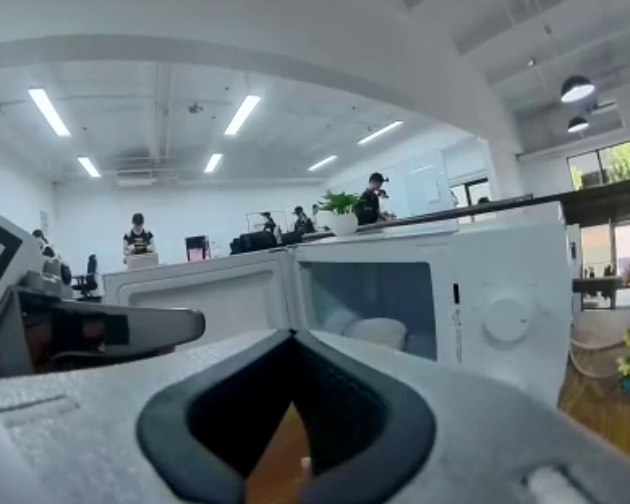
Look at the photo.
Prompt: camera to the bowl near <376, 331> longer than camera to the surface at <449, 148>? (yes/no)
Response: no

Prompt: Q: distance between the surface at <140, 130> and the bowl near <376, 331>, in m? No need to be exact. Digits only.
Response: 4.8

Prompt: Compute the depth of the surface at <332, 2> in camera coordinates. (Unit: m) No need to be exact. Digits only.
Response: 1.5

